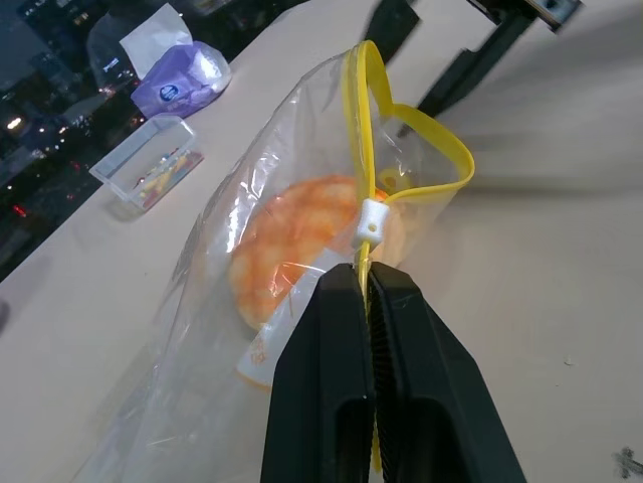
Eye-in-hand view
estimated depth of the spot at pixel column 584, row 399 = 11.8 cm.
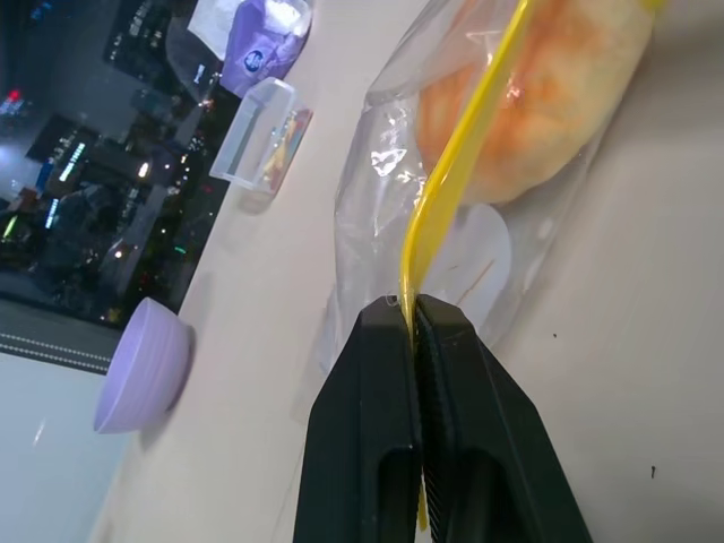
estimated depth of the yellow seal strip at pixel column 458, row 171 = 10.5 cm.
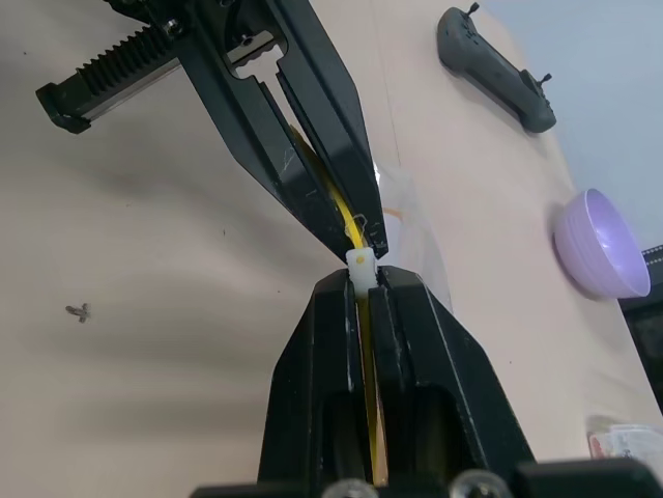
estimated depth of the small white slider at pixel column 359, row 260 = 9.1 cm.
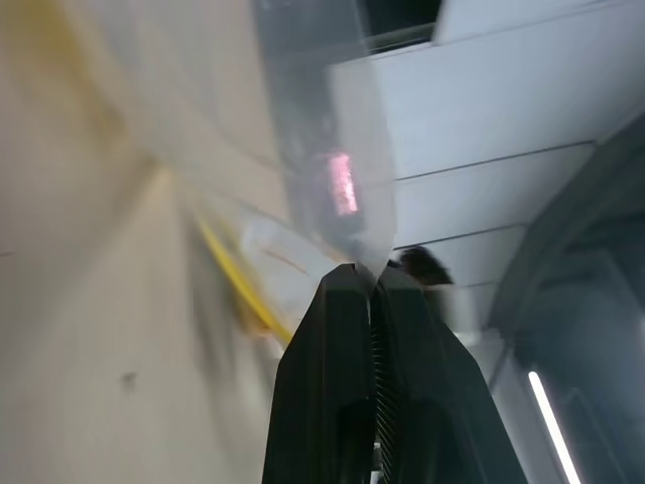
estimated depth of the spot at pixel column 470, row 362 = 6.6 cm.
